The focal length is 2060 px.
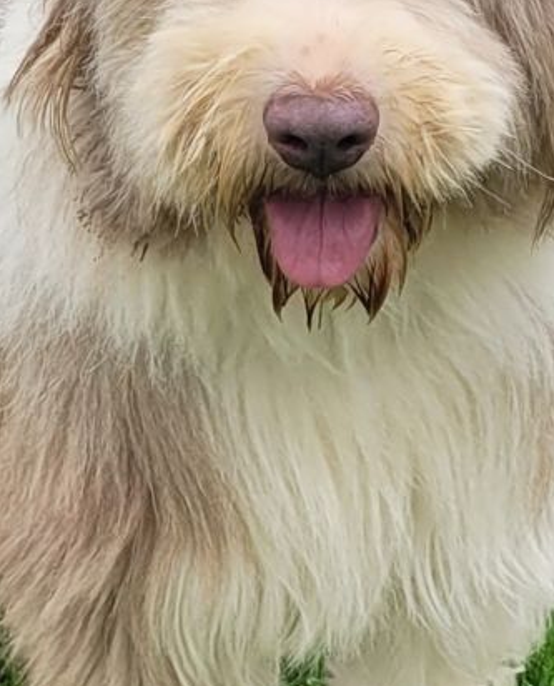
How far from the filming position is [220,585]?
2.46 meters

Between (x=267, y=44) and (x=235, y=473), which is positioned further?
(x=235, y=473)

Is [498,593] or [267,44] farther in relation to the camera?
[498,593]

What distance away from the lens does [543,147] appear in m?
2.26

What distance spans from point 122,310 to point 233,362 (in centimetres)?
14

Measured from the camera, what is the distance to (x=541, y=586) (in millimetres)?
2664

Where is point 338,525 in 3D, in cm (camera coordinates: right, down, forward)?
(7, 21, 243)

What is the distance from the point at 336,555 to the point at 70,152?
0.57 meters

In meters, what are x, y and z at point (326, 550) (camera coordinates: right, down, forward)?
(0.06, 0.25, 2.44)

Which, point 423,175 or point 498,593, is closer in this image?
point 423,175

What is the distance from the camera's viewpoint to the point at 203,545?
96.2 inches

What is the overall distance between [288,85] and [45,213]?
0.52 m

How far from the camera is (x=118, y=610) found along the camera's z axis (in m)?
2.52

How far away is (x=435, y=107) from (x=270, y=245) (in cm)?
23

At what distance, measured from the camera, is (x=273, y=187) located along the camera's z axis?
2.07 m

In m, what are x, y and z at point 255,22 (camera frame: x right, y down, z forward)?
(-0.02, -0.32, 2.05)

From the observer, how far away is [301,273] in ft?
6.91

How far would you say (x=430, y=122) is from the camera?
2.06 metres

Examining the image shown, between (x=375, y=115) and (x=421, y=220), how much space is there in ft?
0.64

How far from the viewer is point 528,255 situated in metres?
2.36

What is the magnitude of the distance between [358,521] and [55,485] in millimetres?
380
